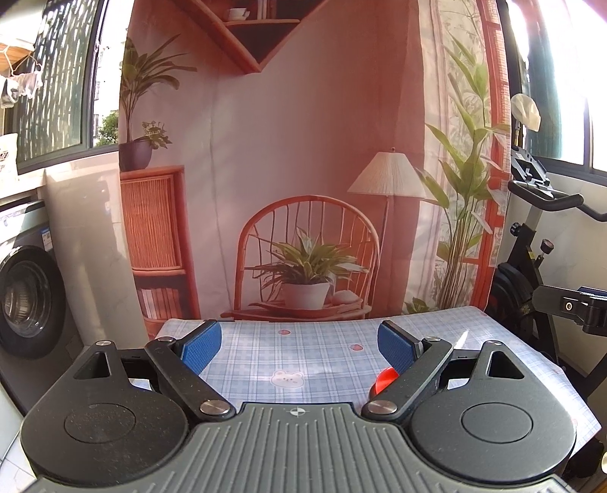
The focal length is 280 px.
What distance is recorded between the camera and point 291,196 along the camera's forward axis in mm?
739

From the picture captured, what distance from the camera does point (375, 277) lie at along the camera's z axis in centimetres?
86.0

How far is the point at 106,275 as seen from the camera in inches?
44.43

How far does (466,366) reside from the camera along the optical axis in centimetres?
8.5

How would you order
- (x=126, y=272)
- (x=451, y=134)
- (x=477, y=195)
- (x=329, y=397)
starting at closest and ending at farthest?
(x=329, y=397) → (x=451, y=134) → (x=477, y=195) → (x=126, y=272)

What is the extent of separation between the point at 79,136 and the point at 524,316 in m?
2.121

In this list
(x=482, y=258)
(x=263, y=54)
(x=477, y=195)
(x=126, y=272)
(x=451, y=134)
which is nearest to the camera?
(x=263, y=54)

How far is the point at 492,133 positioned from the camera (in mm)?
723

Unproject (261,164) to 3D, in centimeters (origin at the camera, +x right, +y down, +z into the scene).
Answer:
(-9.7, -23.7, 70.3)

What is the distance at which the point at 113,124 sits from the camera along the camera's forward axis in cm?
103.6

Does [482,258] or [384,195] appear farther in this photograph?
[482,258]

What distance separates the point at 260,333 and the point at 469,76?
1009 millimetres

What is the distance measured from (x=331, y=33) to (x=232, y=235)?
0.632 m

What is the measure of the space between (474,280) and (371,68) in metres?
0.793

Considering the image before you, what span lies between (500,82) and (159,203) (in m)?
1.182

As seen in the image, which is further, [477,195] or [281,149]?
[477,195]

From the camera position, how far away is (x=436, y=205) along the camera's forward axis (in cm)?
79.3

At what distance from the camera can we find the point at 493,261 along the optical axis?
88.6 cm

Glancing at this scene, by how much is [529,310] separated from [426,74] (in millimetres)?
886

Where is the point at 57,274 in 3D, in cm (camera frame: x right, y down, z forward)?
(-115.2, 8.8, 98.8)

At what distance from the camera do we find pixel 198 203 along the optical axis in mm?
718

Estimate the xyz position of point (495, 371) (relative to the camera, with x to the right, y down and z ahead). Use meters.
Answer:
(0.070, 0.041, 0.077)

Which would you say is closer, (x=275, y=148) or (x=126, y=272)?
(x=275, y=148)
